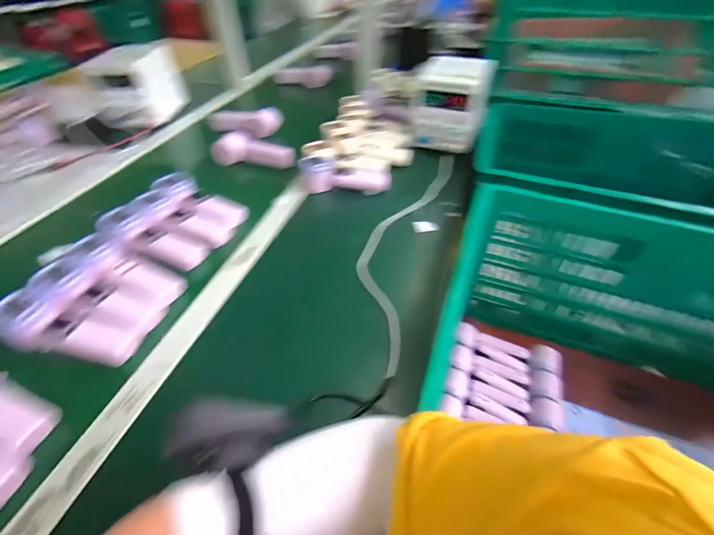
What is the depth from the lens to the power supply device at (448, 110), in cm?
75.8
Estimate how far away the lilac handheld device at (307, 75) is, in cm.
118.9
